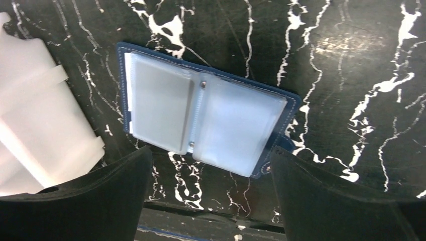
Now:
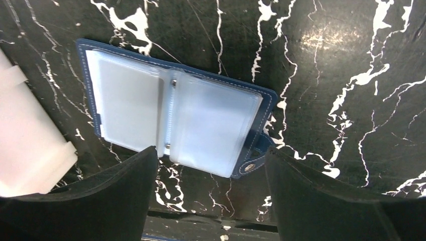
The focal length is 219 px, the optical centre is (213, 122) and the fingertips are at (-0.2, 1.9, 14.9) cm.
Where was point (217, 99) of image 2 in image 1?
[243, 101]
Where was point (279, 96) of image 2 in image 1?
[302, 100]
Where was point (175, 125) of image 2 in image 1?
[200, 124]
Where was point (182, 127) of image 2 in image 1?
[207, 127]
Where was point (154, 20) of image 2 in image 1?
[189, 27]
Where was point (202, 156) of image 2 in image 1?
[224, 155]
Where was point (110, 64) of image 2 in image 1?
[145, 66]
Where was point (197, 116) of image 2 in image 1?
[222, 117]
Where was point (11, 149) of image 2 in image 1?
[50, 140]
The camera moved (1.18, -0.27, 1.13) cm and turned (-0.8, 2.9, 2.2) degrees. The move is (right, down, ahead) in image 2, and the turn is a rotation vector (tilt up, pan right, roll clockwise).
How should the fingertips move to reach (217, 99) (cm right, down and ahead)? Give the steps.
Same point in image 1: (243, 101)
Lens distortion: small
With the camera's turn undone = (243, 101) rotated by (0.8, -2.9, -2.2) degrees = (231, 97)
Disparity in x = 231 - 217 = 14 px
Pixels from centre = 231 - 213 = 18 px
Depth = (focal length · move right - pixels from centre · move ahead) / disparity = (219 · 1.18 - 18 · 1.13) / 14 = (258.42 - 20.34) / 14 = 238.08 / 14 = 17.0 cm
Right of the camera = (x - centre x) · depth / focal length = (217 - 213) · 17.0 / 219 = 0.3 cm
Down from the camera = (y - centre y) · depth / focal length = (99 - 122) · 17.0 / 219 = -1.8 cm
From the fingertips = (right, down, depth) - fingertips = (0.3, -1.8, 17.0) - (-0.2, 1.9, 14.9) = (0.5, -3.7, 2.1) cm
Between the fingers? no
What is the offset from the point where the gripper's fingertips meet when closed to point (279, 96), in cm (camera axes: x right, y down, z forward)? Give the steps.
Same point in image 1: (302, 100)
Lens distortion: small
With the camera's turn undone = (302, 100) rotated by (0.8, -2.9, -2.2) degrees = (289, 94)
Disparity in x = 289 - 279 = 10 px
Pixels from centre = 289 - 213 = 76 px
Depth = (focal length · move right - pixels from centre · move ahead) / disparity = (219 · 1.18 - 76 · 1.13) / 10 = (258.42 - 85.88) / 10 = 172.54 / 10 = 17.3 cm
Right of the camera = (x - centre x) · depth / focal length = (279 - 213) · 17.3 / 219 = 5.2 cm
Down from the camera = (y - centre y) · depth / focal length = (96 - 122) · 17.3 / 219 = -2.1 cm
From the fingertips = (right, down, depth) - fingertips = (5.2, -2.1, 17.3) - (-0.2, 1.9, 14.9) = (5.4, -4.0, 2.4) cm
Between the fingers? no
